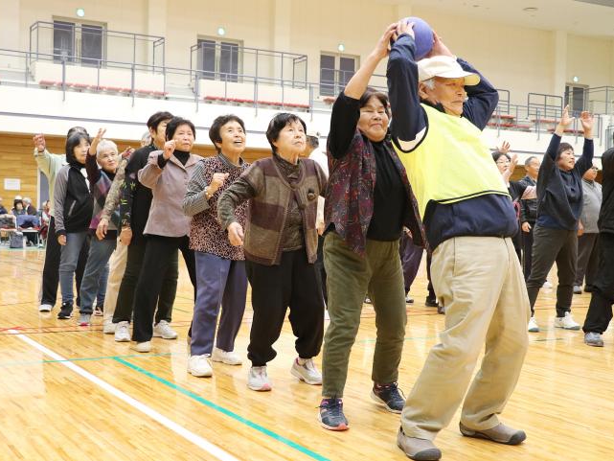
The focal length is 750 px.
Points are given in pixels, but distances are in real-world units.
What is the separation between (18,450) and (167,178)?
8.35ft

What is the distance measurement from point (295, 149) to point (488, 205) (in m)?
1.35

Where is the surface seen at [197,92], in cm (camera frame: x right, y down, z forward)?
(-294, -372, 2016)

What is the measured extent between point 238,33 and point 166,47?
2421 mm

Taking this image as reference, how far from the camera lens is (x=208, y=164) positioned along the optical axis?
4.58 m

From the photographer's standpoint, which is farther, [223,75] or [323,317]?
[223,75]

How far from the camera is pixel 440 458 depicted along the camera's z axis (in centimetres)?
289

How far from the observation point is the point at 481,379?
3.06 metres

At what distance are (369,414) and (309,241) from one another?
0.96 m

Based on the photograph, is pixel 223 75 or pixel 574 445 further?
pixel 223 75

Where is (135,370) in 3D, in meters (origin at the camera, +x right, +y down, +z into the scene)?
(-1.04, 0.85, 4.54)

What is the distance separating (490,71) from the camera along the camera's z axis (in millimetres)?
27246

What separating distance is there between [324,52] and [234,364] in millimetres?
21554

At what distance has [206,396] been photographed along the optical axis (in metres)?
3.91

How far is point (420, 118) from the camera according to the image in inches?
113

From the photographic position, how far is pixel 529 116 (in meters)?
26.2

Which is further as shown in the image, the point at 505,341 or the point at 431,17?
the point at 431,17

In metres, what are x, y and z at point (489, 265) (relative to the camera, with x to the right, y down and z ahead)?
(0.70, 0.13, 2.83)

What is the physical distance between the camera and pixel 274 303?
3940mm

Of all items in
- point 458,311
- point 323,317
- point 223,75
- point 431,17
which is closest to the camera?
point 458,311

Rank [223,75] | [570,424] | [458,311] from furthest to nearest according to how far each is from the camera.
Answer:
[223,75]
[570,424]
[458,311]

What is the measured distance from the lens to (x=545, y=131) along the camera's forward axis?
24.6 m

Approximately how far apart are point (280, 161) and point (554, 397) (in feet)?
6.40
